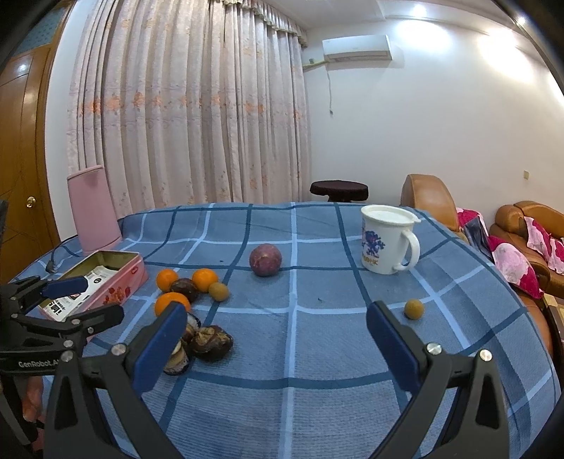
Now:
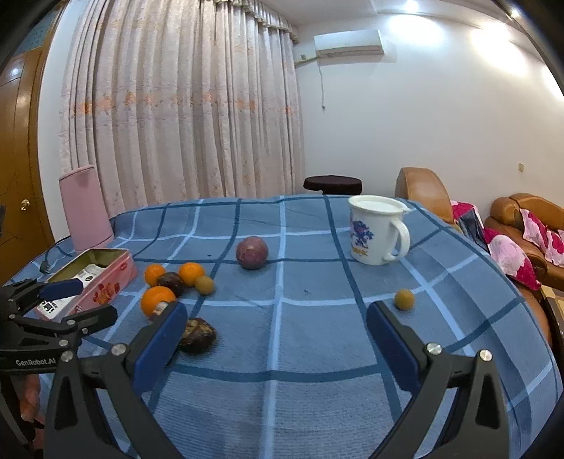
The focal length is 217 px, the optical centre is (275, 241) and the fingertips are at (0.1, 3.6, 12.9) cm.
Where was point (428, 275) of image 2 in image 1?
[436, 285]
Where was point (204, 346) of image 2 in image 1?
[222, 354]
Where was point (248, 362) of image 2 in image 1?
[264, 369]
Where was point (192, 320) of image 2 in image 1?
[209, 327]
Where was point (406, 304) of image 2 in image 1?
[415, 314]
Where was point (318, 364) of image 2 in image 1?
[332, 371]
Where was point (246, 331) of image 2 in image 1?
[262, 339]
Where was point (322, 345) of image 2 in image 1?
[335, 353]
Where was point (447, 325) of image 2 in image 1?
[454, 335]
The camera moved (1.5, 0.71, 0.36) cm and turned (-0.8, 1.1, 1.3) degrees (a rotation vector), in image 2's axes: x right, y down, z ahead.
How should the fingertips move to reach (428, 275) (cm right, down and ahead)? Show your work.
Match in image 1: (436, 285)
Lens distortion: too large to triangulate
Estimated depth ≈ 25.3 cm
Right of the camera ≈ 22.1 cm
Down from the camera ≈ 4.9 cm
From the fingertips = (right, down, depth) - fingertips = (22.1, 4.9, 25.3) - (0.1, 3.6, 12.9) = (22.0, 1.3, 12.4) cm
Between the fingers? no
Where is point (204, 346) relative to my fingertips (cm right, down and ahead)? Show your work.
Match in image 1: (222, 354)
Lens distortion: too large to triangulate
Estimated depth ≈ 18.4 cm
Right of the camera ≈ -6.8 cm
Down from the camera ≈ 10.1 cm
From the fingertips = (right, down, depth) - fingertips = (-6.8, 10.1, 18.4) - (0.1, 3.6, 12.9) = (-6.9, 6.5, 5.5) cm
Between the fingers? no
